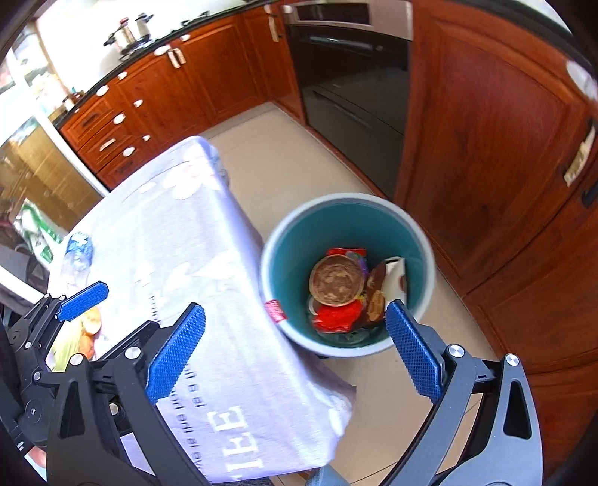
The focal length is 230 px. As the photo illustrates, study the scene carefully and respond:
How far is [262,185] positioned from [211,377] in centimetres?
90.9

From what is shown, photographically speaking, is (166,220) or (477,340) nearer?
(166,220)

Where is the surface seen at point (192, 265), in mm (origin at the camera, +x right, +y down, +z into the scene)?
(-131, 32, 270)

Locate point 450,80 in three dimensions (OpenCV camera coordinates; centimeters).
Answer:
(26.5, -27.3, 25.2)

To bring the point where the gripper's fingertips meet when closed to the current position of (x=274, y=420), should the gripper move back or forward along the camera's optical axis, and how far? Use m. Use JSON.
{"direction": "forward", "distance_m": 0.036}

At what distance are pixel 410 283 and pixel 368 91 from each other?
0.48m

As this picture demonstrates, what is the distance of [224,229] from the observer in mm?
289

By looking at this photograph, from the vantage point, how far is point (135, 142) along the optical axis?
1.05 metres

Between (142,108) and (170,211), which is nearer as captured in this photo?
(170,211)

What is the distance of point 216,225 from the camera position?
11.63 inches

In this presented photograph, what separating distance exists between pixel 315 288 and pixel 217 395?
0.28 metres

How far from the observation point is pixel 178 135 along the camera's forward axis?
46.98 inches

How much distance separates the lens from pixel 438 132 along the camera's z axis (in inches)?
14.12

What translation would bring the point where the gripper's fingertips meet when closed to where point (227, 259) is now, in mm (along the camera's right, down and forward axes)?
(-82, -14, 135)

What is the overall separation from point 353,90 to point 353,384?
846mm

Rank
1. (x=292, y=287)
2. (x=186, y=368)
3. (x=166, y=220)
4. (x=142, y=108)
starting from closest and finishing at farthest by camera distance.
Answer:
(x=186, y=368) < (x=166, y=220) < (x=292, y=287) < (x=142, y=108)

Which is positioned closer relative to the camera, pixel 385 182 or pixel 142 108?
pixel 385 182

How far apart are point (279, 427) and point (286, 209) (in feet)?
2.69

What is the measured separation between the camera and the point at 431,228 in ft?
1.83

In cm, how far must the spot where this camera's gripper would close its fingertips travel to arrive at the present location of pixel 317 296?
30.3

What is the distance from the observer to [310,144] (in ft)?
3.58

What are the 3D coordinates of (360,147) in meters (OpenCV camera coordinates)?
(0.216, -0.311, 0.707)

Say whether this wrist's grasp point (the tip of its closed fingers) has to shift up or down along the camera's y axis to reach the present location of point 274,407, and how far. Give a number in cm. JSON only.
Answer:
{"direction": "down", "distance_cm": 11.9}

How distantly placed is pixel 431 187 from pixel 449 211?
71mm

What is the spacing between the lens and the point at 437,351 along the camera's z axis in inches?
2.53

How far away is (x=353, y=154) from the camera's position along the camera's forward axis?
785 millimetres

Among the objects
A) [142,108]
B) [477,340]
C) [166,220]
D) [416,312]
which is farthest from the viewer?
[142,108]
